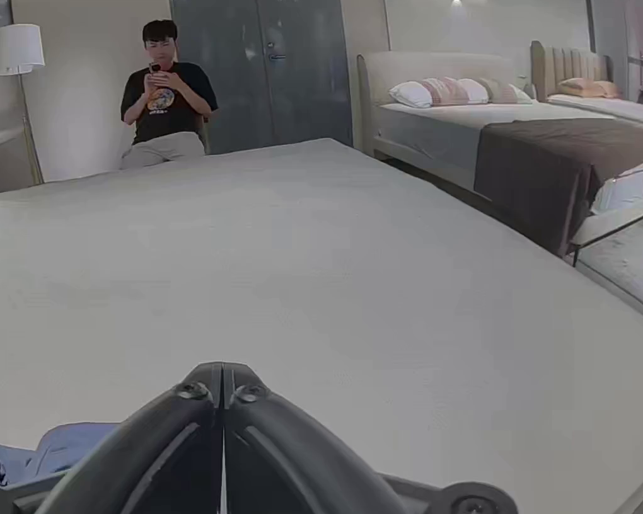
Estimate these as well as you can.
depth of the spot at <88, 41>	80.8 inches
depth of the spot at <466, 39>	121.2 inches
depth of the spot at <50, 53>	77.3 inches
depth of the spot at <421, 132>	92.3 inches
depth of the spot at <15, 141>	74.8 inches
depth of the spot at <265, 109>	111.5 inches
